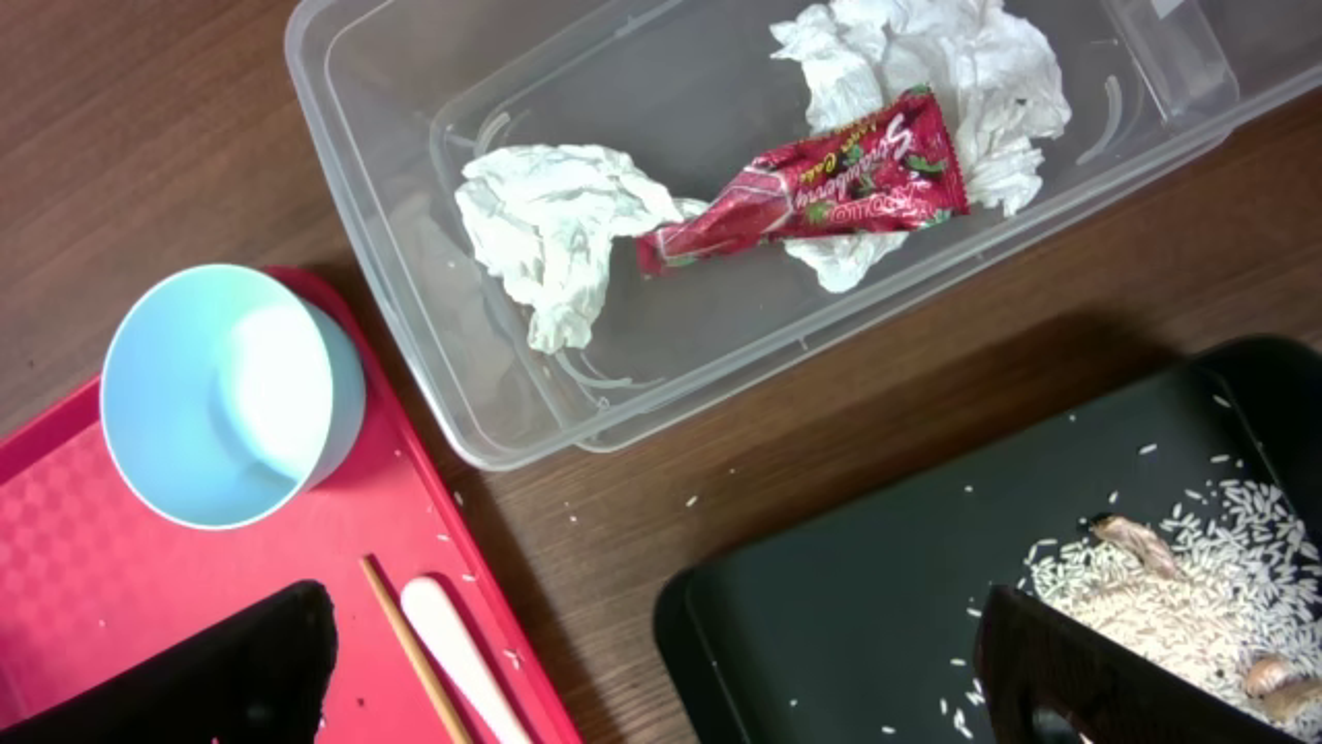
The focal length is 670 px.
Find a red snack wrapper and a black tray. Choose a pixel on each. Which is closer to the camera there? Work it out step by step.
Red snack wrapper: at (864, 178), depth ≈ 27.0 cm
Black tray: at (814, 629), depth ≈ 29.9 cm
Comparison: 27.0 < 29.9
Answer: red snack wrapper
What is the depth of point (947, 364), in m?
0.295
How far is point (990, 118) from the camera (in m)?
0.270
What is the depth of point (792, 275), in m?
0.304
